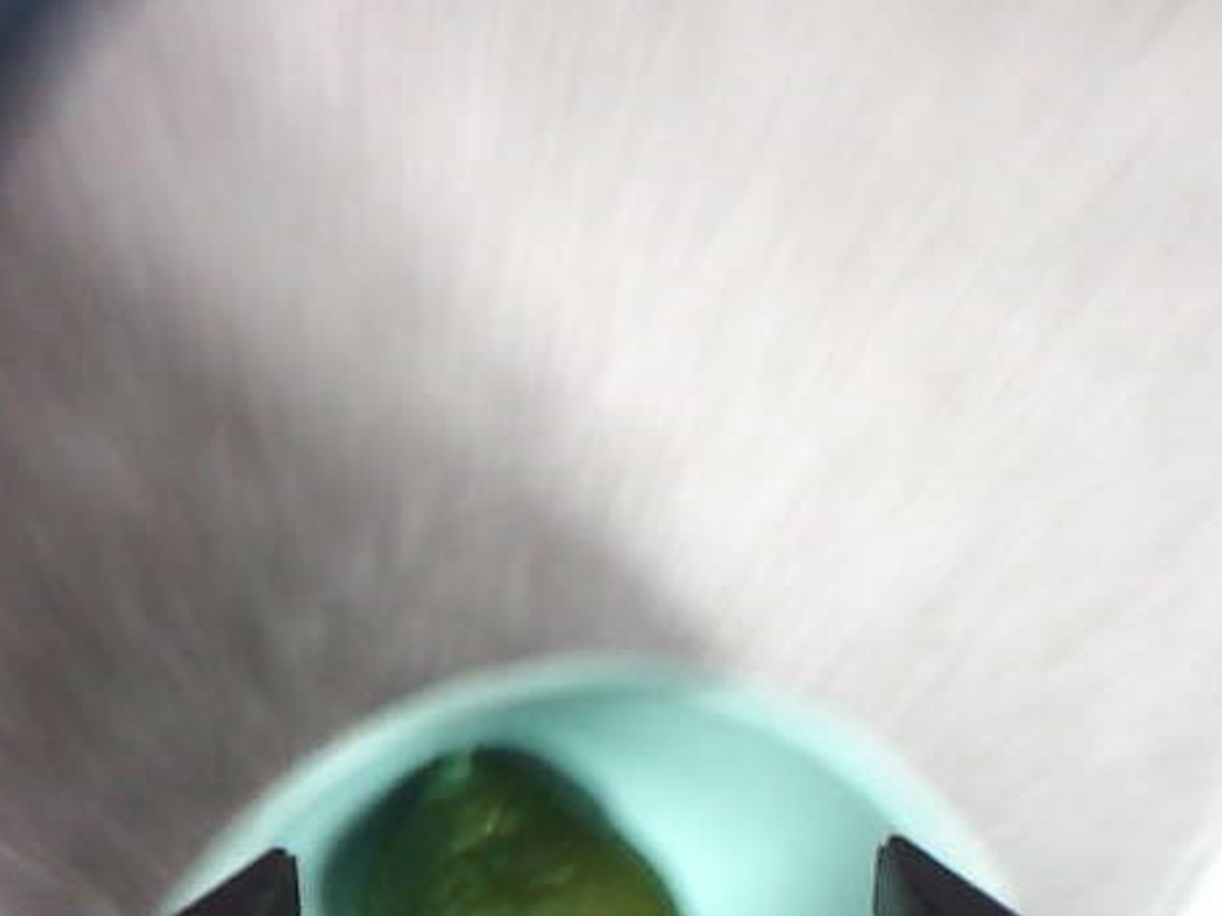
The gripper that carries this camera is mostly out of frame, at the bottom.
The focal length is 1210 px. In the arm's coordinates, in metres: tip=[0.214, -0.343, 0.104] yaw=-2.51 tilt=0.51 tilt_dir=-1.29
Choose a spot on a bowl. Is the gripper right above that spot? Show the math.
Bowl: at (760, 805)
Where the gripper would land: (543, 843)
Gap right in the image: about 0.035 m
Gap up in the image: about 0.004 m
Image right, in the arm's axes = (cos(yaw), sin(yaw)) = (cos(-2.51), sin(-2.51)) = (-0.807, -0.590)
Image up, in the arm's axes = (-sin(yaw), cos(yaw)) = (0.590, -0.807)
Move = gap right * image right + gap up * image up = 0.035 * (-0.807, -0.590) + 0.004 * (0.590, -0.807) = (-0.026, -0.024) m
New position = tip + move = (0.214, -0.343) + (-0.026, -0.024) = (0.188, -0.367) m
Distance to move = sqrt((-0.026)^2 + (-0.024)^2) = 0.035 m
Lined up (within 0.02 m)? 0.035 >= 0.02, so no
